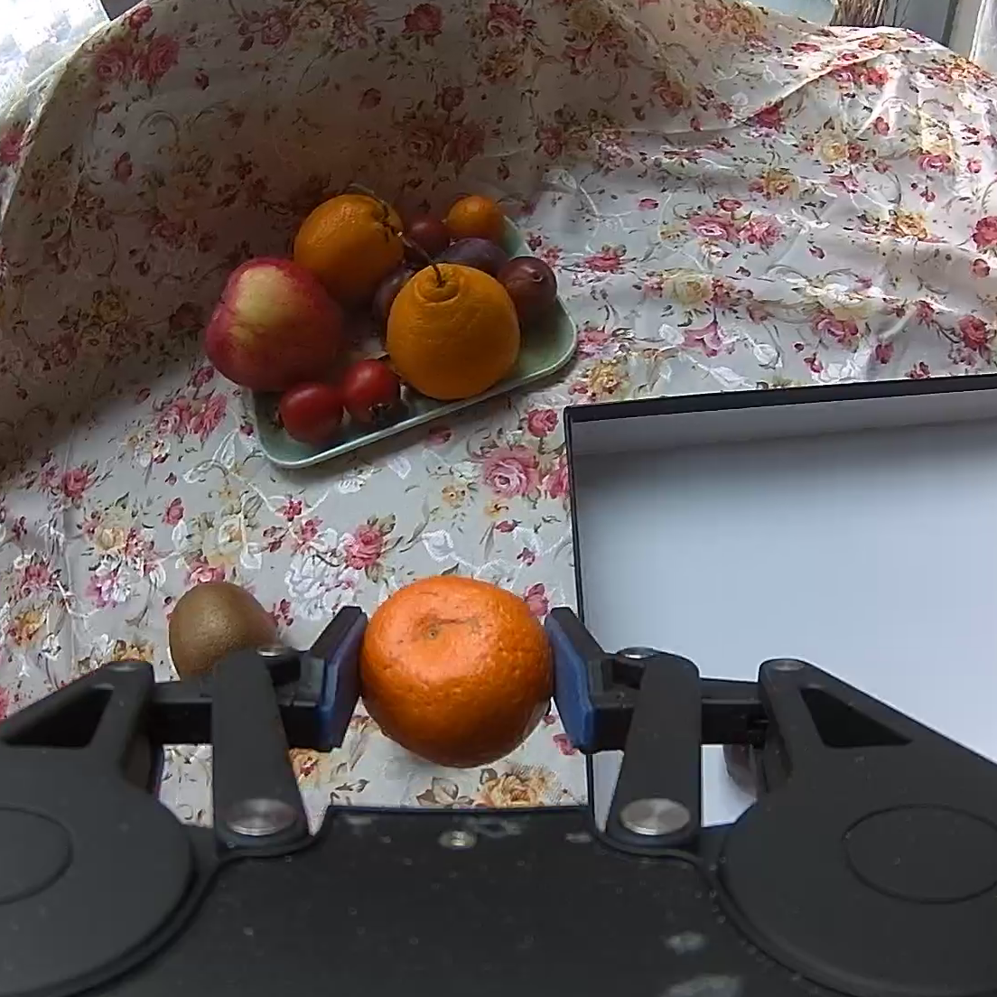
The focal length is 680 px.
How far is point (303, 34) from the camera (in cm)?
32.9
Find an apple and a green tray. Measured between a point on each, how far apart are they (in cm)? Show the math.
Apple: pixel (272, 322), depth ≈ 32.7 cm
Green tray: pixel (553, 354), depth ≈ 35.7 cm
Difference across the image ≈ 14.5 cm
Depth difference = 35.7 − 32.7 = 3.0 cm
Total distance = √(difference across the image² + depth difference²) = √(14.5² + 3.0²) = 14.8 cm
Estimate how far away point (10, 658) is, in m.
0.33
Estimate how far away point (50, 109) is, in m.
0.30
